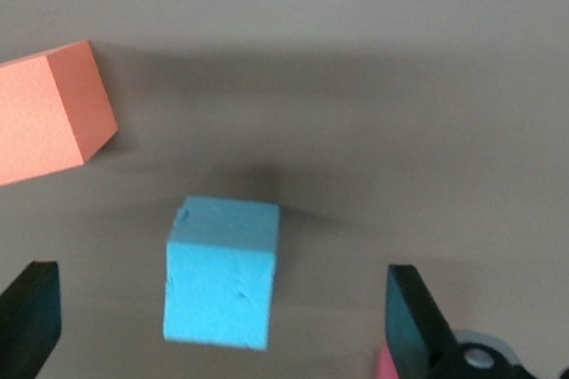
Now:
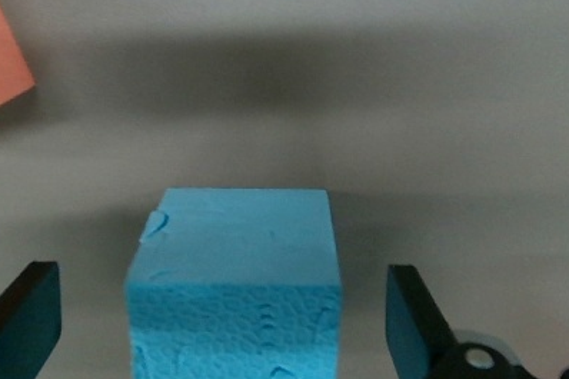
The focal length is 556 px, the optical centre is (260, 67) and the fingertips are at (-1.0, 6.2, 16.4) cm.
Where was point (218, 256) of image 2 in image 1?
[214, 234]
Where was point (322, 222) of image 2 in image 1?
[272, 221]
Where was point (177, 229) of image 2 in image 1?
[193, 219]
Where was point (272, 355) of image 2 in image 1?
[237, 286]
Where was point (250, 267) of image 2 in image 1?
[230, 241]
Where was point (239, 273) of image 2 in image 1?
[224, 243]
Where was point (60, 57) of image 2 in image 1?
[134, 114]
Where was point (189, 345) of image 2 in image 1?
[196, 276]
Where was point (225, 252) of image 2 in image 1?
[218, 233]
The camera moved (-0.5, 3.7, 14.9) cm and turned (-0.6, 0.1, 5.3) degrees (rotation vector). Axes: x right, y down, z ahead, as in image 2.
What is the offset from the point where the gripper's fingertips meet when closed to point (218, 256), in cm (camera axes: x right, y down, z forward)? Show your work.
Same point in image 1: (214, 234)
Lens distortion: small
Without the rotation = (214, 234) rotated by (0.6, -0.1, -5.3) degrees = (228, 231)
Disparity in y = 231 - 256 = -25 px
Pixels from centre = 231 - 67 = 164 px
Depth = (focal length × move down - pixels from centre × move ahead) / disparity = (556 × 3.7 - 164 × 14.9) / (-25) = (2057.2 - 2443.6) / (-25) = -386.4 / (-25) = 15.5 cm
Right of the camera = (x - centre x) × depth / focal length = (218 - 260) × 15.5 / 556 = -1.2 cm
Down from the camera = (y - centre y) × depth / focal length = (256 - 67) × 15.5 / 556 = 5.3 cm
Offset = (right, down, depth) - fingertips = (-1.2, 5.3, 15.5) - (-1.0, 6.2, 16.4) = (-0.2, -0.9, -0.9) cm
Would the fingertips close on that exact spot? maybe
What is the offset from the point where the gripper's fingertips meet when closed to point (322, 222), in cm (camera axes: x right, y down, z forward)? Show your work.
Same point in image 1: (272, 221)
Lens distortion: small
Without the rotation = (272, 221) rotated by (0.6, -0.1, -5.3) degrees = (285, 213)
Disparity in x = 285 - 322 = -37 px
Pixels from centre = 285 - 260 = 25 px
Depth = (focal length × move right - pixels from centre × move ahead) / disparity = (556 × (-0.5) - 25 × 14.9) / (-37) = (-278 - 372.5) / (-37) = -650.5 / (-37) = 17.6 cm
Right of the camera = (x - centre x) × depth / focal length = (322 - 260) × 17.6 / 556 = 2.0 cm
Down from the camera = (y - centre y) × depth / focal length = (222 - 67) × 17.6 / 556 = 4.9 cm
Offset = (right, down, depth) - fingertips = (2.0, 4.9, 17.6) - (-1.0, 6.2, 16.4) = (3.0, -1.3, 1.2) cm
Would the fingertips close on that exact spot? maybe
